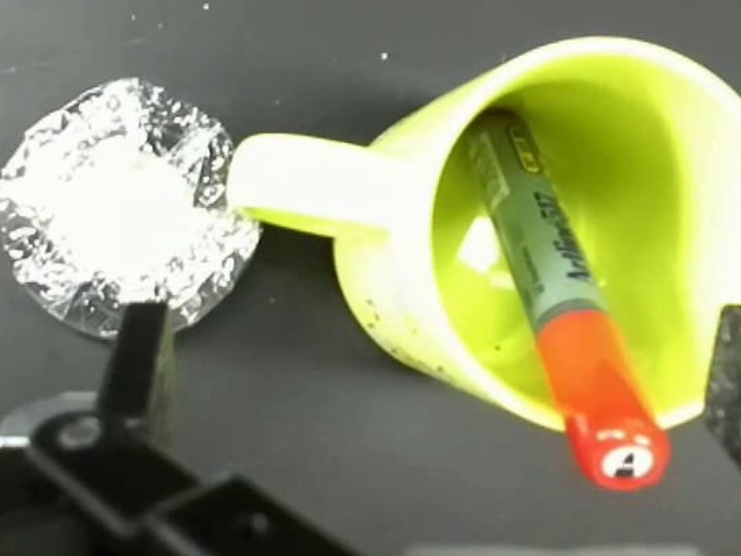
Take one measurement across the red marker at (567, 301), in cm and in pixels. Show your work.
True size ≈ 1.6 cm
Opposite edges: (531, 318), (599, 288)
Size in the image = sqrt((599 - 531)^2 + (318 - 288)^2) = 74 px
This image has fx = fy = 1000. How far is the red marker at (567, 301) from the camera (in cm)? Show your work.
Depth = focal length * true size / size in the image = 1000 * 1.6 / 74 = 21.6 cm
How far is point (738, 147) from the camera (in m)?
0.21
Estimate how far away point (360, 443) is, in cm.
30.4
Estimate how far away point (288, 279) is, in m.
0.30
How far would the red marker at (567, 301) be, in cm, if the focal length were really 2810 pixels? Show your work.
Depth = focal length * true size / size in the image = 2810 * 1.6 / 74 = 60.8 cm
